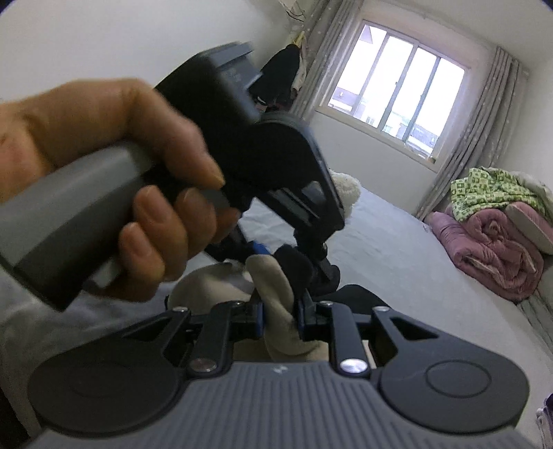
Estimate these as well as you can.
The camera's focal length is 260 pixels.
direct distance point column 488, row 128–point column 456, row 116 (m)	0.387
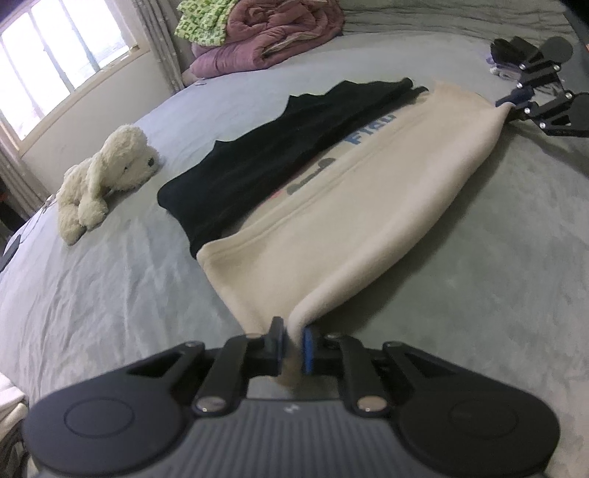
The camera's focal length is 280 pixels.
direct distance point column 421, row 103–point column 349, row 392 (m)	0.381
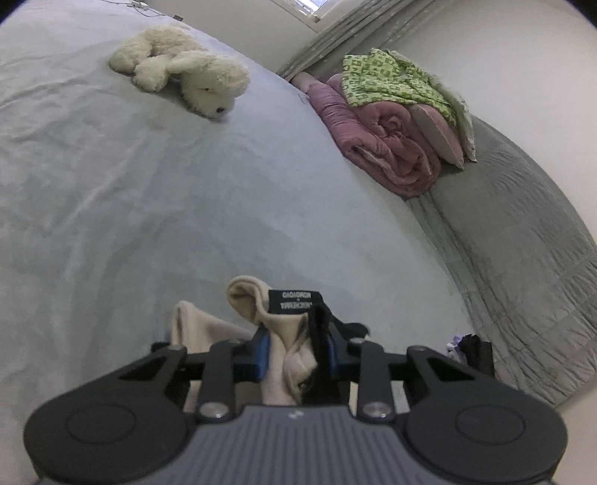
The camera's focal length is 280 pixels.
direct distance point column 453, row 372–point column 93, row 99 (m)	0.463
